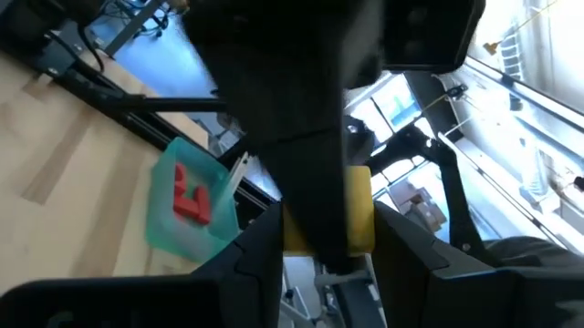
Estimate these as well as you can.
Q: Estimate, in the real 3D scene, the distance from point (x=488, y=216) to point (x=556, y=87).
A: 1.88 meters
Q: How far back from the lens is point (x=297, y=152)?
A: 0.08 meters
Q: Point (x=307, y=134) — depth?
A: 0.08 meters
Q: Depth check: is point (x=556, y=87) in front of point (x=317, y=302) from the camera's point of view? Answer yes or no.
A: no
